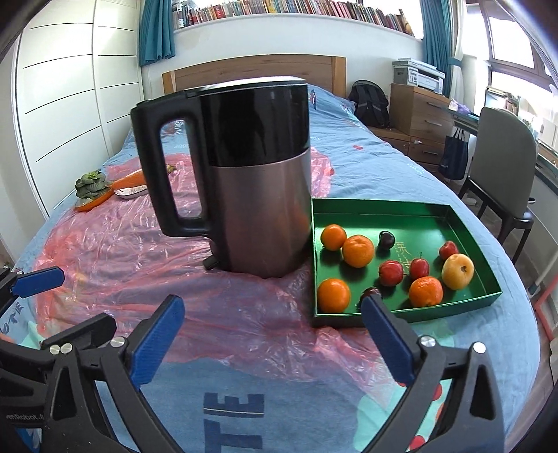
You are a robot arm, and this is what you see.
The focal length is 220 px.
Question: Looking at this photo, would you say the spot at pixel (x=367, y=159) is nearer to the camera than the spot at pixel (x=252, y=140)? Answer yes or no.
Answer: no

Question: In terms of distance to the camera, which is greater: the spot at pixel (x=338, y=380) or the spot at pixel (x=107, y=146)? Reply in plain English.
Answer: Looks like the spot at pixel (x=107, y=146).

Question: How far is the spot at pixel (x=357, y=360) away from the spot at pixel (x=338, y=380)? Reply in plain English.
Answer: Approximately 2.8 centimeters.

